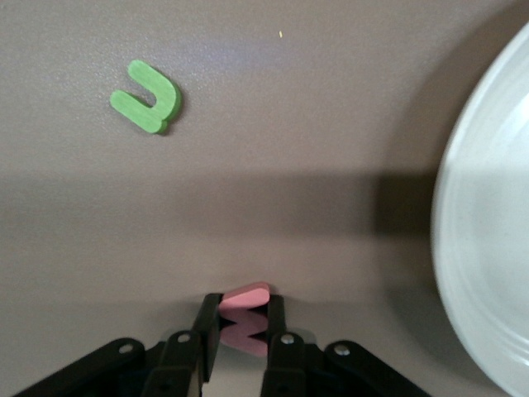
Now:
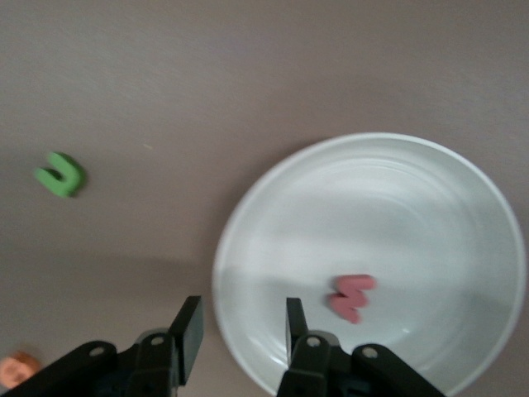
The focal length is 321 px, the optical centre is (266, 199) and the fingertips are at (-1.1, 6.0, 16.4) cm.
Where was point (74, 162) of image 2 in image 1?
[166, 76]
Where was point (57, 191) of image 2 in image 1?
[145, 124]
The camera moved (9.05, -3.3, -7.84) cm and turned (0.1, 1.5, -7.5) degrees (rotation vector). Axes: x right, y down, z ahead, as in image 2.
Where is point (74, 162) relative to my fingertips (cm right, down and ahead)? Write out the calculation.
Match in image 1: (166, 76)
Lens distortion: small
Corrected for the turn = (166, 76) rotated by (-0.1, -1.5, 7.5) degrees = (174, 63)
Parallax in x = 174 - 74 = 100 px
Pixels from centre = 174 - 266 = -92 px
Depth = (focal length · move right - pixels from centre · move ahead) / parallax = (321 · 9.05 - (-92) · (-7.84)) / 100 = (2905.05 - 721.28) / 100 = 2183.77 / 100 = 21.8 cm
Right of the camera ≈ -13.2 cm
Down from the camera ≈ -2.5 cm
From the fingertips = (right, down, depth) - fingertips = (-13.2, -2.5, 21.8) - (-1.1, 6.0, 16.4) = (-12.1, -8.5, 5.4) cm
Between the fingers? no
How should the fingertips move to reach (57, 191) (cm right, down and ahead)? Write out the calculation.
Match in image 1: (145, 124)
Lens distortion: small
Corrected for the turn = (145, 124) rotated by (-0.1, -1.5, 7.5) degrees = (146, 108)
Parallax in x = 146 - 57 = 89 px
Pixels from centre = 146 - 266 = -120 px
Depth = (focal length · move right - pixels from centre · move ahead) / parallax = (321 · 9.05 - (-120) · (-7.84)) / 89 = (2905.05 - 940.8) / 89 = 1964.25 / 89 = 22.1 cm
Right of the camera ≈ -14.6 cm
Down from the camera ≈ -0.6 cm
From the fingertips = (right, down, depth) - fingertips = (-14.6, -0.6, 22.1) - (-1.1, 6.0, 16.4) = (-13.5, -6.6, 5.7) cm
Between the fingers? no
